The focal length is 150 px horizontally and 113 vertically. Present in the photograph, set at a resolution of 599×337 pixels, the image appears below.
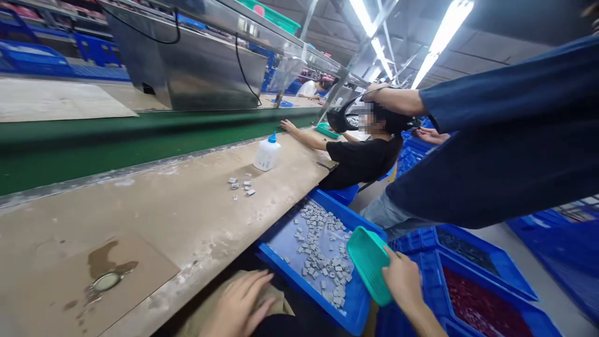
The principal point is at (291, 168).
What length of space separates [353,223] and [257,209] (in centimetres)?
49.7

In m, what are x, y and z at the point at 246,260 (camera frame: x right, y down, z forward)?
(-0.219, 0.594, 0.723)

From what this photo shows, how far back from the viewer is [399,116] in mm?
702

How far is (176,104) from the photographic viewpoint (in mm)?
751

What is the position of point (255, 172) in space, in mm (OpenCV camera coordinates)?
(-138, 19, 571)

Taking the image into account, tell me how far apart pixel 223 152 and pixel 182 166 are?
0.16 meters

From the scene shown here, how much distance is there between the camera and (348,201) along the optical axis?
0.97m

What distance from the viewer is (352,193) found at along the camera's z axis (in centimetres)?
103.2

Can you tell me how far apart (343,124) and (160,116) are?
0.83 metres

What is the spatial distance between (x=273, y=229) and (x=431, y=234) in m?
1.42

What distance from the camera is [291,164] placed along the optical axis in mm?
676

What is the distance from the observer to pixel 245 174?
1.754 feet

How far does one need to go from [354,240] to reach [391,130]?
661 mm

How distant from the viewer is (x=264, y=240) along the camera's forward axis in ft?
1.83

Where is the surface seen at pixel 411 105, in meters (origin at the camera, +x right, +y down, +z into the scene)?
(0.354, -0.245, 0.440)

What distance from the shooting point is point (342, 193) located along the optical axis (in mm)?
999

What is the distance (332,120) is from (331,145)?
0.652 ft

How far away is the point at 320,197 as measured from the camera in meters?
0.79
